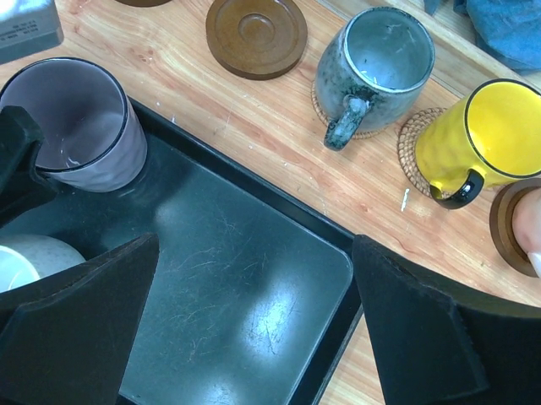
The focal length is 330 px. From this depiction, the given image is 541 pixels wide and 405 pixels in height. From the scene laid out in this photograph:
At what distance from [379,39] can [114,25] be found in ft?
0.879

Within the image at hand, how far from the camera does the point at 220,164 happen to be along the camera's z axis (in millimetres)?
314

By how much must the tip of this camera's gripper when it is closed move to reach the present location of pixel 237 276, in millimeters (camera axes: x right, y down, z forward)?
(-22, 53, 163)

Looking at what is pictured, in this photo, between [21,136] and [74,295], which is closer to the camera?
[74,295]

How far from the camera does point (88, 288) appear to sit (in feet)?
0.303

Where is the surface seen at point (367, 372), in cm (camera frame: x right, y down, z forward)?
(9.5, 16.5, 31.2)

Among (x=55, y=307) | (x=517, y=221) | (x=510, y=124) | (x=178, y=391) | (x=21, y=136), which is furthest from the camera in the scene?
(x=517, y=221)

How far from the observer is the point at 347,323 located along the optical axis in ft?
0.982

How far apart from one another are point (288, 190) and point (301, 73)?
0.132 meters

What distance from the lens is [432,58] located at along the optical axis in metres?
0.271

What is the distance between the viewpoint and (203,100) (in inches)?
13.36

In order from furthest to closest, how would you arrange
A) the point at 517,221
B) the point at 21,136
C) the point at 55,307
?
1. the point at 517,221
2. the point at 21,136
3. the point at 55,307

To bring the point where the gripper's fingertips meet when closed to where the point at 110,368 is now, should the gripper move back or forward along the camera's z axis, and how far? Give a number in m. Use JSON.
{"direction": "back", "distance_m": 0.043}

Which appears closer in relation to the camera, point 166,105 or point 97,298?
point 97,298

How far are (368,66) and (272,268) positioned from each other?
0.215m

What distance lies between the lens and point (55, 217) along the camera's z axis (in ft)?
0.985

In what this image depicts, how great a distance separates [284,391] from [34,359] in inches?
10.77

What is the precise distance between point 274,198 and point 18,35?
8.63 inches

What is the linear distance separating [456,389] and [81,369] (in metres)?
0.095

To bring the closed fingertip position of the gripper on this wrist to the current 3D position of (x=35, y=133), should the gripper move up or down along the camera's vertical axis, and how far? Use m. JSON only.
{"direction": "up", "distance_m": 0.054}

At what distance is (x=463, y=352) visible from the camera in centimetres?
6.7

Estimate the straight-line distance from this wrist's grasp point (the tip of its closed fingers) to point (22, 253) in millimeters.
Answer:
170

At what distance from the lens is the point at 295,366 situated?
30.3cm

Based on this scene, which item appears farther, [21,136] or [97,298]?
[21,136]

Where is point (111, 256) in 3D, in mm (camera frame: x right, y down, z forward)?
(-54, 19, 112)

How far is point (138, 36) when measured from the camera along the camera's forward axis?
34.2 centimetres

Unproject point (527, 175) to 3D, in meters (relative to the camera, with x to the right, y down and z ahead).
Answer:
(0.213, -0.020, 0.266)
